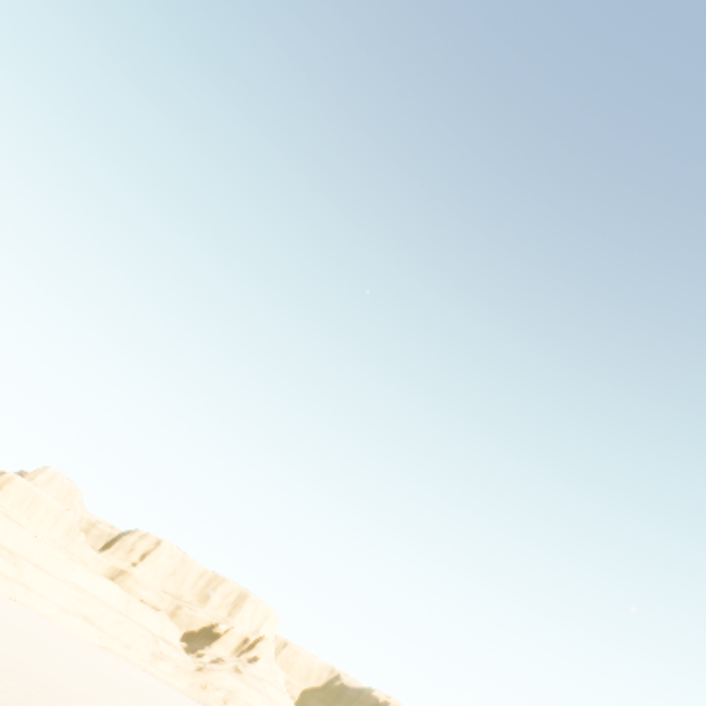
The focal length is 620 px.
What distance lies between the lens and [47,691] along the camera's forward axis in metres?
25.1

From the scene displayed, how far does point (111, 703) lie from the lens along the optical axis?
32.9m

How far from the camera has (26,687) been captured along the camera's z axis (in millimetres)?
23320

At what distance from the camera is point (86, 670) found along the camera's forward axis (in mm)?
44050

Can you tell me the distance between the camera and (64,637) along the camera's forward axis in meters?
67.2

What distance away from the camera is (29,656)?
3367cm

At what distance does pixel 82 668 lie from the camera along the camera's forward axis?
43881mm
